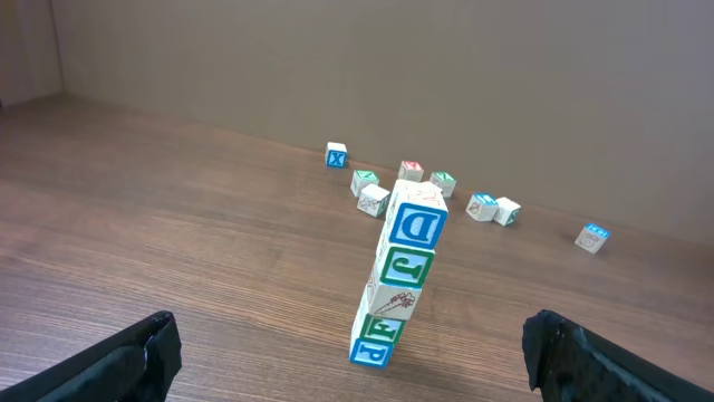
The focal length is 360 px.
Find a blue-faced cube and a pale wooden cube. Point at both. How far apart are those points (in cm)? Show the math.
Blue-faced cube: at (336, 154), depth ≈ 57.1 cm
Pale wooden cube: at (365, 178), depth ≈ 50.9 cm
Difference in the image plane ≈ 6.0 cm
Depth difference = 57.1 - 50.9 = 6.2 cm
Total distance = √(difference in the image plane² + depth difference²) = √(6.0² + 6.2²) = 8.6 cm
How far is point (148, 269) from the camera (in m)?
0.316
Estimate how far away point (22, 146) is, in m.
0.441
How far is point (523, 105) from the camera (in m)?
0.557
